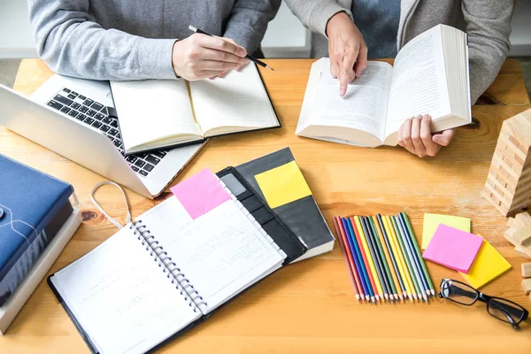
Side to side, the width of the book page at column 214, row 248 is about 0.5 feet.
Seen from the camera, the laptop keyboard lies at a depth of 5.4 feet.
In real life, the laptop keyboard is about 0.8 feet long.
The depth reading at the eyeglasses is 4.6 feet.
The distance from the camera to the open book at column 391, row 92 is 5.4 feet.
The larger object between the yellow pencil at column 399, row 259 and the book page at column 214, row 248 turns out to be the book page.
